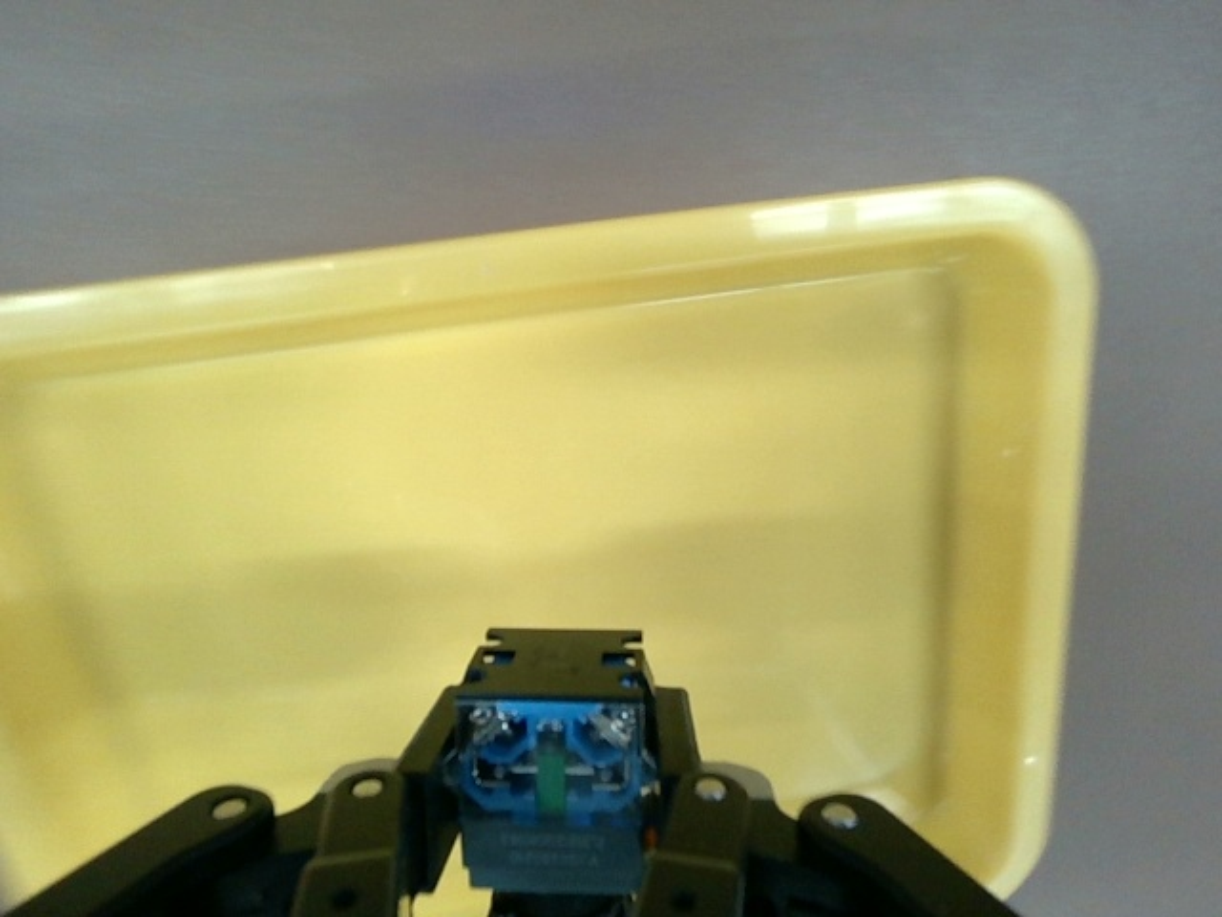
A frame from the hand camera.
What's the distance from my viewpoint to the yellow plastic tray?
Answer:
24.6 centimeters
